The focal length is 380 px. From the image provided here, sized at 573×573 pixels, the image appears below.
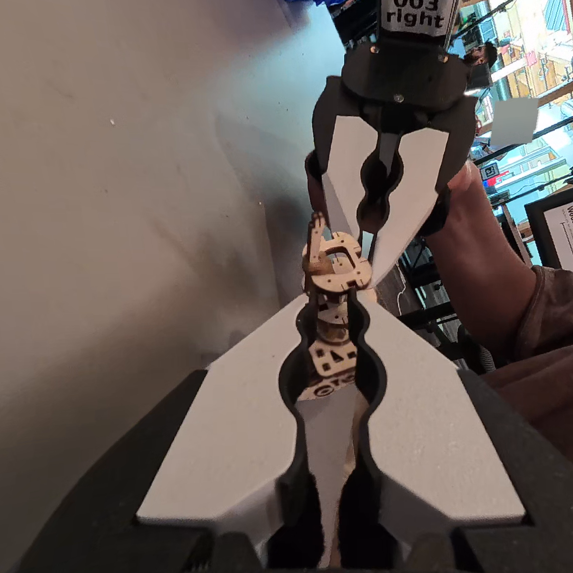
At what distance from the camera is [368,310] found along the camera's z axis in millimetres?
118

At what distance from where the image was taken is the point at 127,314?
137 millimetres

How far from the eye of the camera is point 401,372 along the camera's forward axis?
90 mm

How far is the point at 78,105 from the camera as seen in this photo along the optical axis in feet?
0.516

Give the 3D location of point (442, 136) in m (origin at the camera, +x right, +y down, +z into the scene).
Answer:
(0.088, -0.080, 0.213)

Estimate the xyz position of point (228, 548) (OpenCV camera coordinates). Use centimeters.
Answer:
(-0.9, 4.0, 5.5)

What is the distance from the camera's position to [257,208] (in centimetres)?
23.4

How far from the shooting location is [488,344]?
0.415 metres

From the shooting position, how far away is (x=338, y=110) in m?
0.230

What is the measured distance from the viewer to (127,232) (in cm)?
15.2

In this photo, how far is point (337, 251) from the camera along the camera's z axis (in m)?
0.152
